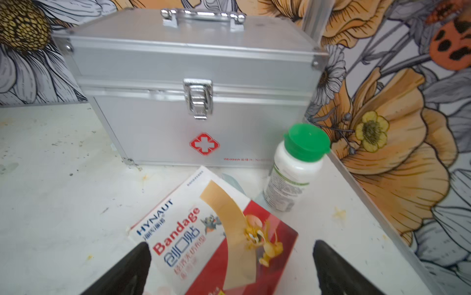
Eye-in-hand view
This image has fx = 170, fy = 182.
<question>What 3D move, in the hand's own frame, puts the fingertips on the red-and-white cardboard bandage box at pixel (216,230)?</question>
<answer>15 mm left, 46 mm down and 51 mm forward</answer>
